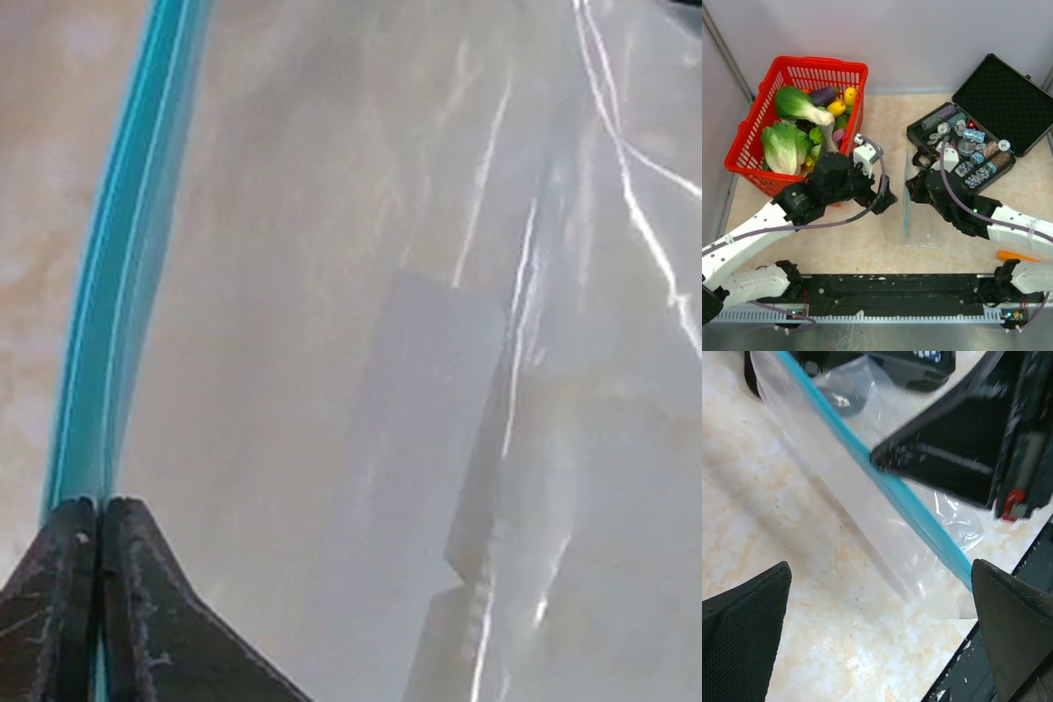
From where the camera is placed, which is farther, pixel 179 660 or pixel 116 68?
pixel 116 68

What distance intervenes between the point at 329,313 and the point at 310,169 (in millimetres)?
43

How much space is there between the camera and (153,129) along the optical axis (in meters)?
0.144

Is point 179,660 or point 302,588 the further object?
point 302,588

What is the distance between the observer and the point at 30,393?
350 millimetres

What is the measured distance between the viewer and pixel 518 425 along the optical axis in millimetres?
299

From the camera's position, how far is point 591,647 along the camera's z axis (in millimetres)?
286

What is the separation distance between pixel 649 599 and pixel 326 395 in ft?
0.308

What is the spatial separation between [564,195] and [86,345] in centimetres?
18.9

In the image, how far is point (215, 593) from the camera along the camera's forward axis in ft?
1.041

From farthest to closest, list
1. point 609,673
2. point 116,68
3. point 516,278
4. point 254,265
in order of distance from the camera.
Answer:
point 116,68 → point 254,265 → point 516,278 → point 609,673

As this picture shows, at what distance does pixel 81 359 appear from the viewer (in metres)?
0.140

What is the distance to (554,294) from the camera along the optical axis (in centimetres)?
30.1

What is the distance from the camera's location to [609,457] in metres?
0.292

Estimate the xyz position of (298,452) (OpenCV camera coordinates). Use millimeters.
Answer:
(-15, 28, 317)

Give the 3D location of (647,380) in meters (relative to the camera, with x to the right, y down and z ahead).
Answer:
(0.068, 0.007, 0.292)

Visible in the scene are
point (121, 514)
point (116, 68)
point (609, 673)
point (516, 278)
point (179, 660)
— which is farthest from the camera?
point (116, 68)

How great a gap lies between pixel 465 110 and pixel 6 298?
0.502 feet

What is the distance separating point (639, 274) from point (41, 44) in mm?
205

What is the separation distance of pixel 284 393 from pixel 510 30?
114mm

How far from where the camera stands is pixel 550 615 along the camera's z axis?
290mm

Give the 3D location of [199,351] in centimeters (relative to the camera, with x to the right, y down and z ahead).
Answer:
(-4.5, 0.0, 33.3)
